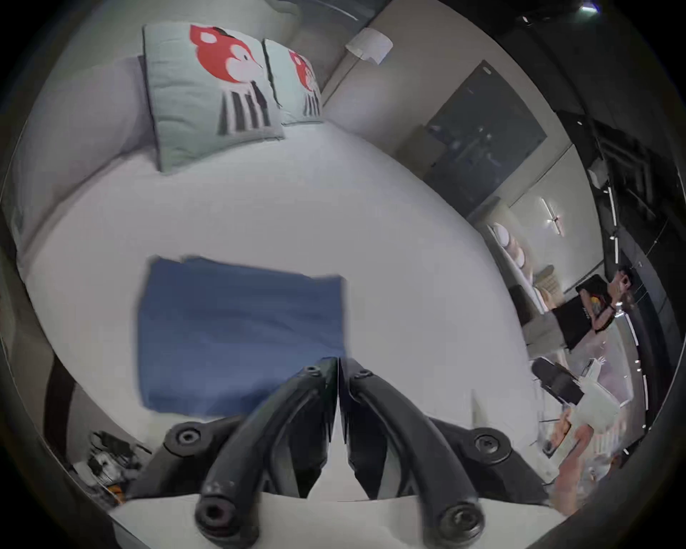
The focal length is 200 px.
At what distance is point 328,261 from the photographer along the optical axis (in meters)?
0.333

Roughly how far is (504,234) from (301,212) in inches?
123.30

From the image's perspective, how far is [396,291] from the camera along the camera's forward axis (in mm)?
379

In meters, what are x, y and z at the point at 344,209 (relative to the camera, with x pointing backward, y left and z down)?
(-0.452, -0.002, -0.149)

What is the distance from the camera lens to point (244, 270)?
24.2 cm

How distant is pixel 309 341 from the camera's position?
23.6cm

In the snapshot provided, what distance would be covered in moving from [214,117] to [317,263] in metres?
0.369

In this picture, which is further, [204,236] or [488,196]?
[488,196]

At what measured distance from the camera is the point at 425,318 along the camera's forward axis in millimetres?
381

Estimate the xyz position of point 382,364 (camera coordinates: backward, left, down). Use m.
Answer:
(-0.271, -0.056, 0.130)

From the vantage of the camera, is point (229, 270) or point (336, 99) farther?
point (336, 99)

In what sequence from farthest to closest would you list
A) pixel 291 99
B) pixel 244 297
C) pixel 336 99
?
pixel 336 99
pixel 291 99
pixel 244 297

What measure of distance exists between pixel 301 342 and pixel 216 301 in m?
0.110

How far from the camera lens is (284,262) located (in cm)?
28.5

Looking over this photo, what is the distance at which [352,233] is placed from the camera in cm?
41.1

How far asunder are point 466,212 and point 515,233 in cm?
94.3

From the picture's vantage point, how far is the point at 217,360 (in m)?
0.165

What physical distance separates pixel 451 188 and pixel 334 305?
10.146 ft

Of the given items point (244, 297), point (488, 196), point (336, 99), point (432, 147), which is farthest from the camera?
point (488, 196)

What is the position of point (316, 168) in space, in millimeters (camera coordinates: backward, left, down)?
(-509, 74, -290)

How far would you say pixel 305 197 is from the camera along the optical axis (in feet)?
1.322

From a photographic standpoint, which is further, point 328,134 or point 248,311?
point 328,134

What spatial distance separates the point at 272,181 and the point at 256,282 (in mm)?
250
